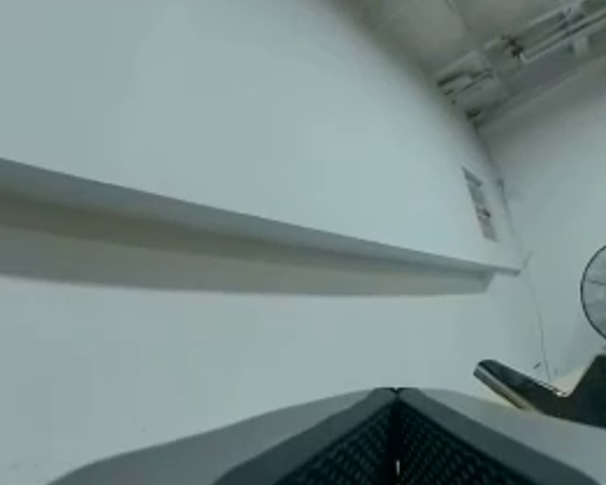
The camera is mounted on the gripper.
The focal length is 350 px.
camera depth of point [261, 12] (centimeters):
118.2
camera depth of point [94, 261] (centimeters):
74.7
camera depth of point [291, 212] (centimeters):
96.6
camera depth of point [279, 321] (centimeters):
102.7
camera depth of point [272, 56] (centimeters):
114.7
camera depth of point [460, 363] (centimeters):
163.5
